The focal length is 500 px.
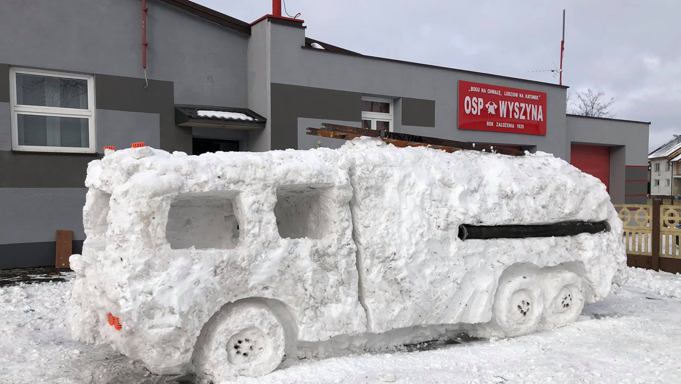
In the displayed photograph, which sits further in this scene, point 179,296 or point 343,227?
point 343,227

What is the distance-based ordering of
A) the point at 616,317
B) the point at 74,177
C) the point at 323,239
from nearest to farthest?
the point at 323,239
the point at 616,317
the point at 74,177

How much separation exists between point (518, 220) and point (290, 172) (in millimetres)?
2425

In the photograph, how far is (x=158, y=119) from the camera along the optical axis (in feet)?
29.5

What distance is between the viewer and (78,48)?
8344 mm

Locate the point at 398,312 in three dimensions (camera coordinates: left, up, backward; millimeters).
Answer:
(-497, -1037, -4293)

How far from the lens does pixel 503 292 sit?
491cm

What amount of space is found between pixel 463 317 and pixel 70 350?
361 cm

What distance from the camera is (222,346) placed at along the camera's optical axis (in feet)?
12.0

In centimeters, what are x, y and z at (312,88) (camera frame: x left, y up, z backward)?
(56, 205, -989)

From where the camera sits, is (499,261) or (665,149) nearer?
(499,261)

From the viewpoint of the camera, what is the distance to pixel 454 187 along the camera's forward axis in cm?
471

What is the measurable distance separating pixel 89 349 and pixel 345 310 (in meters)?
2.46

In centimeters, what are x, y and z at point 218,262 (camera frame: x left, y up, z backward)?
(89, -51, -363)

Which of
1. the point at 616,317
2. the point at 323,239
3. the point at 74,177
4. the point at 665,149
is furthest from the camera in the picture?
the point at 665,149

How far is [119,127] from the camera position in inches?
341

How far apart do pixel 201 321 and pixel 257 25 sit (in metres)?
7.44

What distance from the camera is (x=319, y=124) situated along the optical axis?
10.1 m

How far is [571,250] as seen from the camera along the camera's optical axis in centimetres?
523

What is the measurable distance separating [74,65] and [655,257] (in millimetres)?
10755

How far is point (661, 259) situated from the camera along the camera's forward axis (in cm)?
905

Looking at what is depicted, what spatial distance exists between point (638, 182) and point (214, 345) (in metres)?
15.7
